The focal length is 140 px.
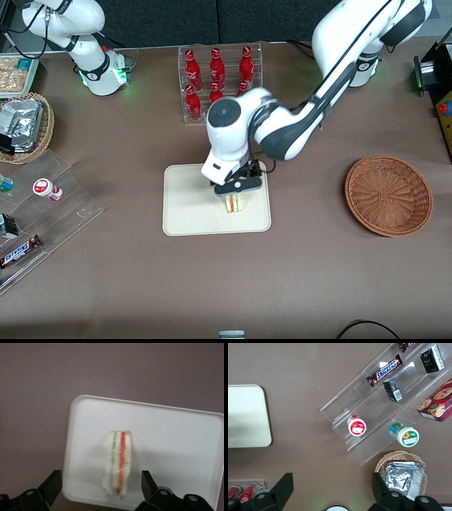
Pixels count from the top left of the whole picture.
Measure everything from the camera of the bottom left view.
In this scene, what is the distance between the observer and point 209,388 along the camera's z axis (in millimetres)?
321

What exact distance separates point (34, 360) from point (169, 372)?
0.338 m

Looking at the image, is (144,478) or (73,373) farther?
(73,373)

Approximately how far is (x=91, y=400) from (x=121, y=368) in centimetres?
10.7

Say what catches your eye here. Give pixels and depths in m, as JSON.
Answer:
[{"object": "tray", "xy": [168, 441], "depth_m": 0.330}]

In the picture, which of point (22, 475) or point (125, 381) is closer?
point (125, 381)

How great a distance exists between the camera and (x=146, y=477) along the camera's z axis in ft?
0.423

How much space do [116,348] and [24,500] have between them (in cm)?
34.7

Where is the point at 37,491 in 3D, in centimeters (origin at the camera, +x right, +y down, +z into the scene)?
(-5.9, 4.9, 10.7)

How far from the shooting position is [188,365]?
1.054ft

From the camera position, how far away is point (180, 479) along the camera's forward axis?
1.090 feet

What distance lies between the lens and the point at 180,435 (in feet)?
1.077

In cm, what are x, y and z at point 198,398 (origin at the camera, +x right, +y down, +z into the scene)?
(20.6, -7.3, 32.3)

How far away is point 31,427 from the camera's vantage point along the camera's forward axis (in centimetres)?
35.0

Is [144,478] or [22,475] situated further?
[22,475]

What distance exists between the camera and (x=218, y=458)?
32.5 centimetres

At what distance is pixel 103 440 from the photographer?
338mm
